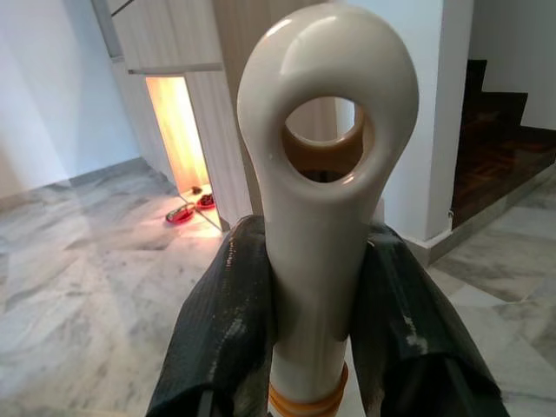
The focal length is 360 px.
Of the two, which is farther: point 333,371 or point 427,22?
point 427,22

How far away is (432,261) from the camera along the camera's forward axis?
1.278 m

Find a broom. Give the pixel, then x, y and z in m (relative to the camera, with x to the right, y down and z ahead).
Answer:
[326,218], at (0.008, 0.002, 0.062)

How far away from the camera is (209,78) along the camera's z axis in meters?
1.196

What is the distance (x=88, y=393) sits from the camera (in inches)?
38.98

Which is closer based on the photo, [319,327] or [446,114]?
[319,327]

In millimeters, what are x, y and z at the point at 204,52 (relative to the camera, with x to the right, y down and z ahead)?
(-247, -503, 1149)

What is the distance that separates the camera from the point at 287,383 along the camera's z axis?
9.0 centimetres

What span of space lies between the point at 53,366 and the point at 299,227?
1.345 metres

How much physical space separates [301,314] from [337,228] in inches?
0.89

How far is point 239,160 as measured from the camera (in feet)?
4.038

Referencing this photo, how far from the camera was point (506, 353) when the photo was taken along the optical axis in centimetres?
93.3

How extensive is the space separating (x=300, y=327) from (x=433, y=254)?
131.2cm

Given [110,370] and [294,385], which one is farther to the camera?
[110,370]

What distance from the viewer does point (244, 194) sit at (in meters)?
1.304

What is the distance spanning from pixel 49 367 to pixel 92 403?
0.817 feet

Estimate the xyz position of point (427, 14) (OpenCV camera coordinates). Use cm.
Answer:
(40.5, -52.8, 96.4)

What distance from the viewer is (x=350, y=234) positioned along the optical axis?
0.065 meters
